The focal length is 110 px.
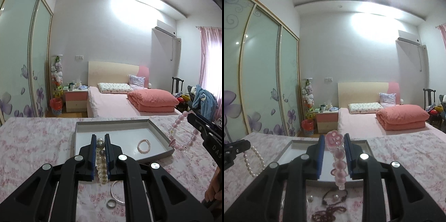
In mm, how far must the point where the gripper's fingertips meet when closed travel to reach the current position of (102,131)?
284

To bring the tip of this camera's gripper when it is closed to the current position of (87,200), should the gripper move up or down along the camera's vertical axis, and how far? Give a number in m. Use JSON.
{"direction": "down", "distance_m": 0.161}

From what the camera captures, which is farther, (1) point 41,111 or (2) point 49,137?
(1) point 41,111

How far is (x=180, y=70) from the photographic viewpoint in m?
2.547

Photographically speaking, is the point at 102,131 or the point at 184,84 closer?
the point at 102,131

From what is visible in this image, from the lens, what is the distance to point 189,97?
1869 mm

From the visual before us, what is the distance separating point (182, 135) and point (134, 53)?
7.708 ft

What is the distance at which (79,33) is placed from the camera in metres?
1.733

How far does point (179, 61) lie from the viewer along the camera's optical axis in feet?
8.251

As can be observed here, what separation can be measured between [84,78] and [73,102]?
2.045 feet

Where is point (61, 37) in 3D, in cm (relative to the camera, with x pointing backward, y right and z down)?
(-166.7, -100.2, -157.8)

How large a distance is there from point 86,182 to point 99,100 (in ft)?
4.731

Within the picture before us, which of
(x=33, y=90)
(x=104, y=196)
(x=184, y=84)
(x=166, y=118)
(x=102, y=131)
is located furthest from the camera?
(x=184, y=84)

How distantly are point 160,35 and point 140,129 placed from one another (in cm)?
304.3

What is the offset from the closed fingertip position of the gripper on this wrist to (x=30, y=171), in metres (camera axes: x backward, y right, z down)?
(-0.057, -0.199, 0.132)

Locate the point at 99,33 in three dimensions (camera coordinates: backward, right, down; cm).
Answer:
(-184.5, -21.3, -169.7)

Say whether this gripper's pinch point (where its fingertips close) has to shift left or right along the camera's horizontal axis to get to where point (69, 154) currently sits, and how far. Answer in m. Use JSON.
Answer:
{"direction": "left", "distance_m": 0.111}

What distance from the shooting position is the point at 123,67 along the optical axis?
7.382 feet

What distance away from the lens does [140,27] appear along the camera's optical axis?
196.2cm

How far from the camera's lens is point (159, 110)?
1.401 meters

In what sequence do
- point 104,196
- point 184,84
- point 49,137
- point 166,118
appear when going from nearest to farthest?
point 104,196, point 49,137, point 166,118, point 184,84

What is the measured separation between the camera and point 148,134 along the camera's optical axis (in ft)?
1.369

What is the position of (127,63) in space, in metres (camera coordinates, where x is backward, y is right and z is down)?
(-2.291, 0.407, -1.110)

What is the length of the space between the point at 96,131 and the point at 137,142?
0.165 meters

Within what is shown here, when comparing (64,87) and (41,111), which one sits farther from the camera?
(64,87)

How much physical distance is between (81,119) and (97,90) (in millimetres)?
1644

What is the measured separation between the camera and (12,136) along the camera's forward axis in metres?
0.275
